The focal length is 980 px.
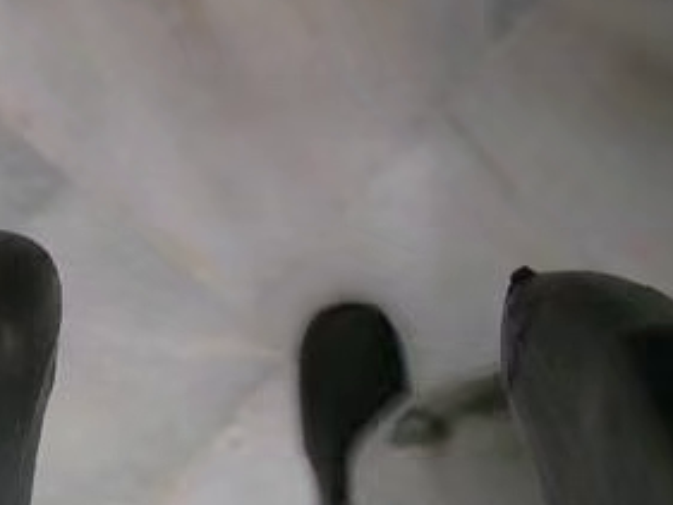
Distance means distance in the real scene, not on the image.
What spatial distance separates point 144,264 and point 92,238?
3.9 cm

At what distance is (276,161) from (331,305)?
0.100 meters

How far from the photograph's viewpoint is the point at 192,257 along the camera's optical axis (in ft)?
2.080

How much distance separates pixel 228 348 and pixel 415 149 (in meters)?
0.178

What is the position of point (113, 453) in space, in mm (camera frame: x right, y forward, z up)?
(-146, 633, -132)

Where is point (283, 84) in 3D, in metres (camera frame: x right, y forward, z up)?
(-0.035, 0.636, 0.110)

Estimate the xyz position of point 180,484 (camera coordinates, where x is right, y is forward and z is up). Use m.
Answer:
(-0.103, 0.639, -0.151)

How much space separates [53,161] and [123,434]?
185mm

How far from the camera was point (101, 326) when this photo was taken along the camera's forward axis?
629 mm

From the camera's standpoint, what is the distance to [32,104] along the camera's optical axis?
617mm

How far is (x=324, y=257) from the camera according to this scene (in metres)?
0.644

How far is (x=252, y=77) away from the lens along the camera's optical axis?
63.3 cm

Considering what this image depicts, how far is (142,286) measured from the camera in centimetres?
63.1

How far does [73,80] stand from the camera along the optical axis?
620mm

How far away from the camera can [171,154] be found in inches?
24.78

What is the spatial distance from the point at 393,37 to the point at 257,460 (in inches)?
11.44

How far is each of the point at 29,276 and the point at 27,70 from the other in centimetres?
56.8

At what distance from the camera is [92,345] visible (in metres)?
0.629
